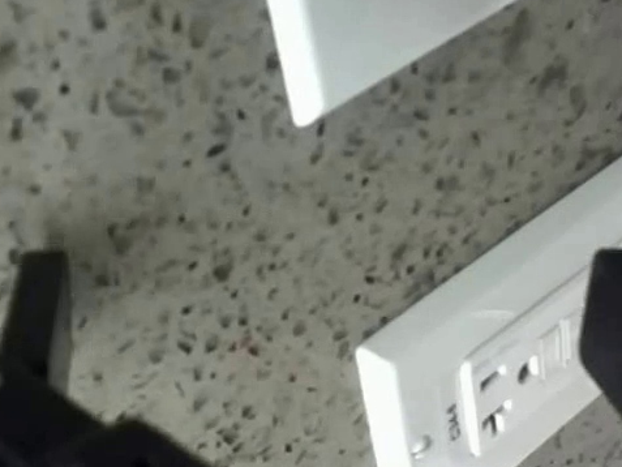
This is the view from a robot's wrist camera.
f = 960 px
Compute the depth of the surface at (136,339) in camera coordinates. Answer: 173 mm.
Along the viewing direction, how far away is the surface at (211,93)? Answer: 166 mm.
From the camera's point of view, which is nearer: the surface at (148,102) or the surface at (372,286)? Answer: The surface at (148,102).
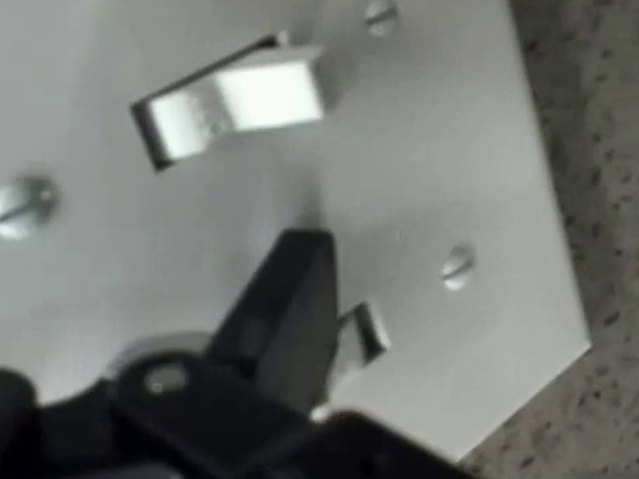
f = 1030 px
Compute the depth of the surface at (544,6) in camera coordinates. Answer: 179 mm.
Along the viewing direction, how far away is the surface at (79,207)? Answer: 133 mm.
From the camera's point of view, which is nearer: the surface at (51,51) or the surface at (537,132)? Answer: The surface at (51,51).
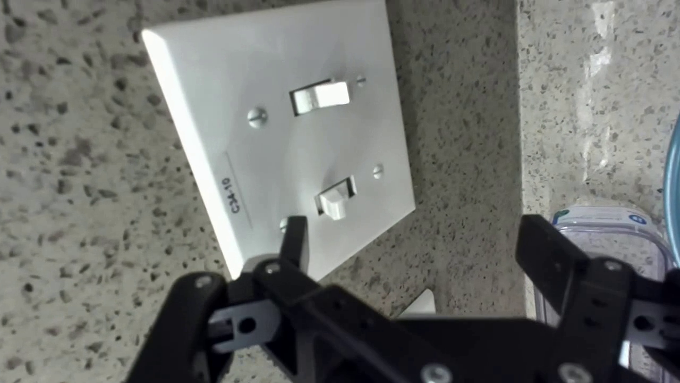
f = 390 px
Compute the depth of the surface at (137,283) in camera coordinates. Answer: 127 mm.
Along the viewing direction, how far away is the surface at (512,60)? Answer: 296 mm.
From the camera's point of view, which is nearer: the surface at (283,195) or the surface at (214,24)? Answer: The surface at (214,24).
